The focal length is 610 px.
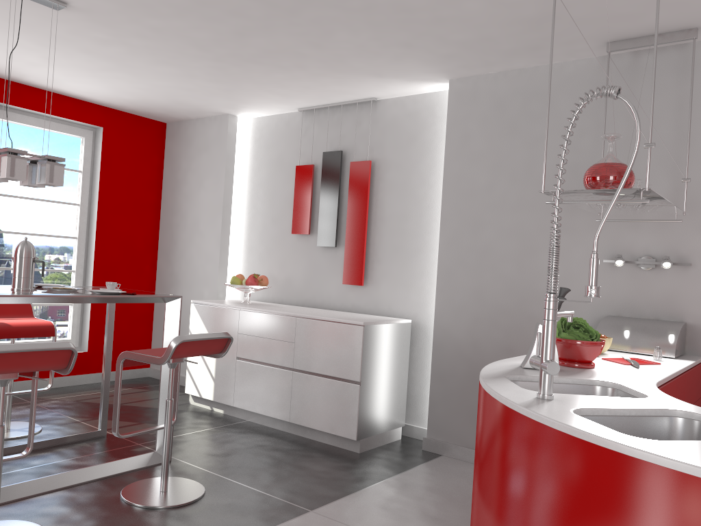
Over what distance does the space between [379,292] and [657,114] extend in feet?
7.52

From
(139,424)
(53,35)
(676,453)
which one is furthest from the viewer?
(139,424)

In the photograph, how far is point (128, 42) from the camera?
12.9ft

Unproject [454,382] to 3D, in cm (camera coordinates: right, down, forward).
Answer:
(71, 81, 413)

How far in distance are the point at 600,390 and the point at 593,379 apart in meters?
0.05

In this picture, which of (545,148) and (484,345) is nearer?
(545,148)

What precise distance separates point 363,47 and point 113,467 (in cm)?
288

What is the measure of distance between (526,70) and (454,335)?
180cm

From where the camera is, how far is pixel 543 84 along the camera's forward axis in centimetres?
385

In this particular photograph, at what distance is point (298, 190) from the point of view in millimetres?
5287

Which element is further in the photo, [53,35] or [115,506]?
[53,35]

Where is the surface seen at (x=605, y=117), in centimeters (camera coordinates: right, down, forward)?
(144, -82, 343)

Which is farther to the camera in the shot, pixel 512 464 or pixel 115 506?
pixel 115 506

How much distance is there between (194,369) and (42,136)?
8.12ft

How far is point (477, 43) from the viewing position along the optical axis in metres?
3.58

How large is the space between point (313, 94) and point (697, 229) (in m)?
2.93

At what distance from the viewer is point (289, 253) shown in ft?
17.7

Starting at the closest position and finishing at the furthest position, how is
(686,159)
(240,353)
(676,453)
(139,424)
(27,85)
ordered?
(676,453), (686,159), (139,424), (240,353), (27,85)

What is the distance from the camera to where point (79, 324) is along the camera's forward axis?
570 cm

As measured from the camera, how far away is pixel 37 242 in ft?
17.6

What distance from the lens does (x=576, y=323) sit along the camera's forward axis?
8.47ft

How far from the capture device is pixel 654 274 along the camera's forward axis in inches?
134

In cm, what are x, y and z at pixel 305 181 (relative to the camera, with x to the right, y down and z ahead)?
(-39, -71, 524)
